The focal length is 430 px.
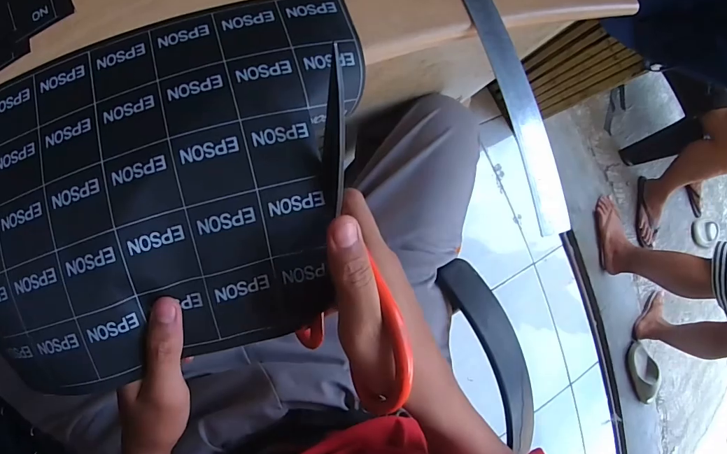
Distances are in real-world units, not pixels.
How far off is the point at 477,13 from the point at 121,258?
284 mm

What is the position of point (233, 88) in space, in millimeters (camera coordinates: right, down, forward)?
(-69, -79, 225)

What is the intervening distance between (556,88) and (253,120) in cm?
90.3

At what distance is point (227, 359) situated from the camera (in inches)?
16.50

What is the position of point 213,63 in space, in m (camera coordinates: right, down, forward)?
(-0.082, -0.097, 0.225)

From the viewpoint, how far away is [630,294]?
1.26m

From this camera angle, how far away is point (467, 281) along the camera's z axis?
0.48m

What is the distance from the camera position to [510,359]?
447 mm

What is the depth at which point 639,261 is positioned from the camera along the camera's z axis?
115.0 centimetres

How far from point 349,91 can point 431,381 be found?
0.601ft

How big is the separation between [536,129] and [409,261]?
0.22m

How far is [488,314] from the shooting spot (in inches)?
18.45

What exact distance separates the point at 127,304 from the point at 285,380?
0.689 feet

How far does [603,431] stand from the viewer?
3.787 feet

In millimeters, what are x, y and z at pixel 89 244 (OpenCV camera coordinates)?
(-146, 5, 197)

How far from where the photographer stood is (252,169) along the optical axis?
225 mm

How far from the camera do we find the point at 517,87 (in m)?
0.28
